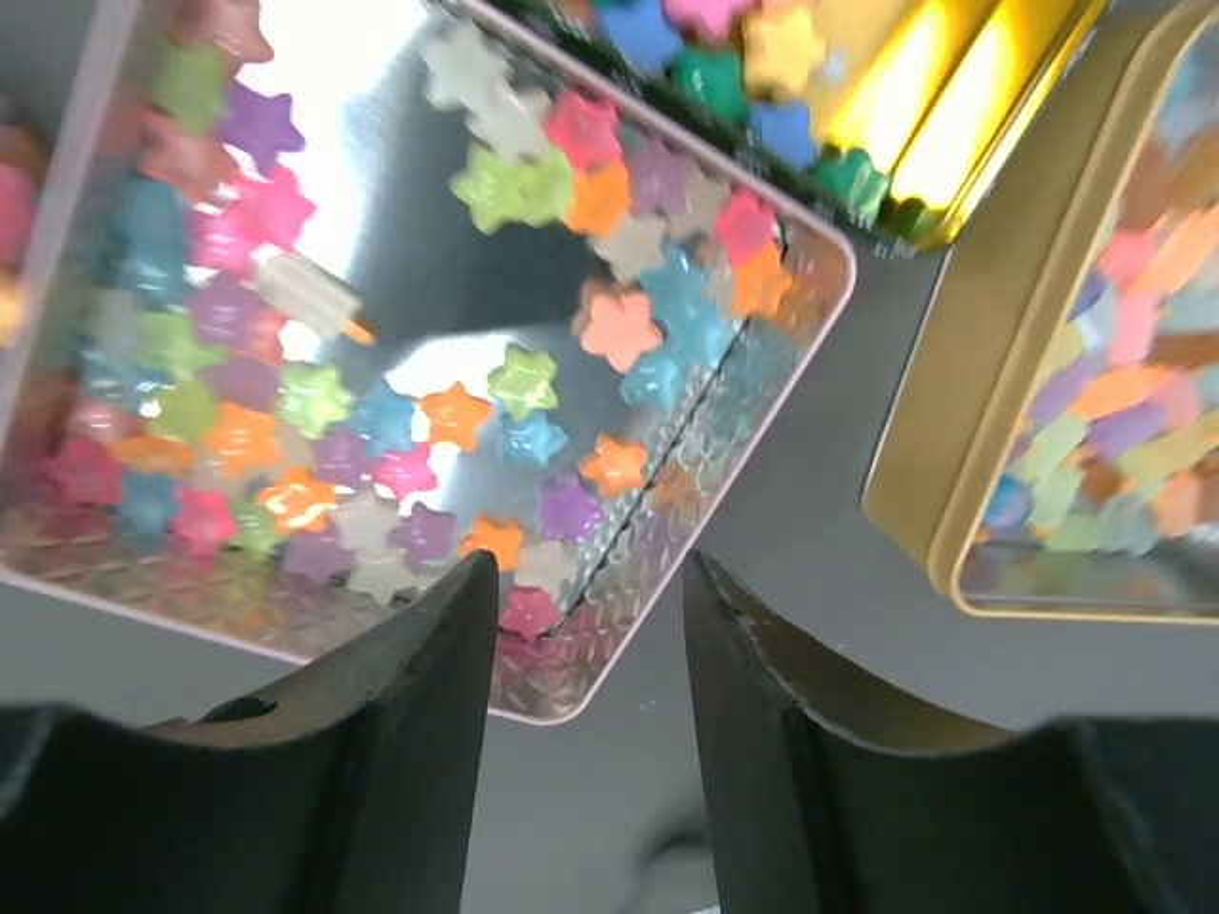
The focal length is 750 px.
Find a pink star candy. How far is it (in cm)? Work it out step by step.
Pixel: (581, 124)
Edges: (548, 135), (615, 124)
Size in the image = √((615 − 548)² + (135 − 124)²) = 68 px
True size ≈ 1.9 cm
Depth = focal length × true size / size in the image = 750 × 1.9 / 68 = 21.0 cm
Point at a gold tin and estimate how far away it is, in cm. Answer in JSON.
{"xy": [1025, 248], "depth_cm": 21.8}
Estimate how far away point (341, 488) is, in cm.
23.6
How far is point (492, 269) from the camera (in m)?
0.220
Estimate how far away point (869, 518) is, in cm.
29.2
